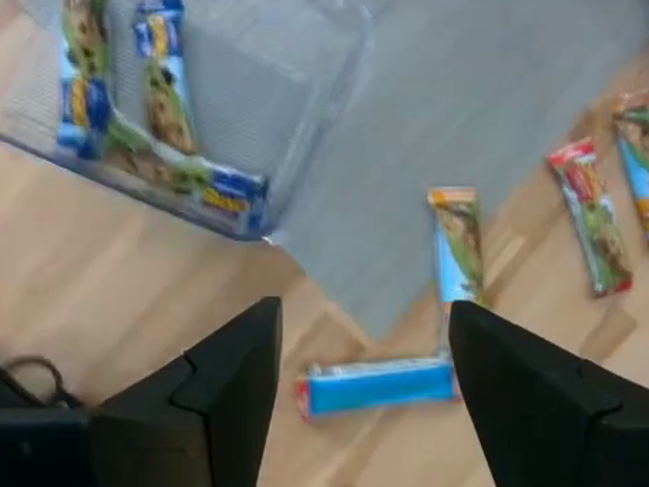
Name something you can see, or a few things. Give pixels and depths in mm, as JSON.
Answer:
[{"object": "blue bar", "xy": [380, 386], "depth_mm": 346}]

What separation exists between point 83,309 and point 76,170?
10.0 centimetres

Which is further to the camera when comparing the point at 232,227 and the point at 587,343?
the point at 587,343

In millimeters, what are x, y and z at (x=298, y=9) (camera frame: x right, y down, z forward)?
(-21, -184, 360)

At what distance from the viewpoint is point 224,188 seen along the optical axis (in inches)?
12.55

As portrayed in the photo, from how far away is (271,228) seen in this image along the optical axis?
350 millimetres

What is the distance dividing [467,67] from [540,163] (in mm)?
101

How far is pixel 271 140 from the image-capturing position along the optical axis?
353mm

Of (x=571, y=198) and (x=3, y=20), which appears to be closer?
(x=3, y=20)

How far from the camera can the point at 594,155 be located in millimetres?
385

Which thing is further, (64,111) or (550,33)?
(550,33)

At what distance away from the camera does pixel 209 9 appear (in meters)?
0.350

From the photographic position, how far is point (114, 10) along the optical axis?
333mm

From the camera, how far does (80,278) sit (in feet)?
1.077

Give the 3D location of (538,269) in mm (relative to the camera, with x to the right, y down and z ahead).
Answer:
(179, 22, 381)

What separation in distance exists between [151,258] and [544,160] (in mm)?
326

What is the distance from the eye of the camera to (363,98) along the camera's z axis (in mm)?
365

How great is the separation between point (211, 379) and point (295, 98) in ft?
1.041
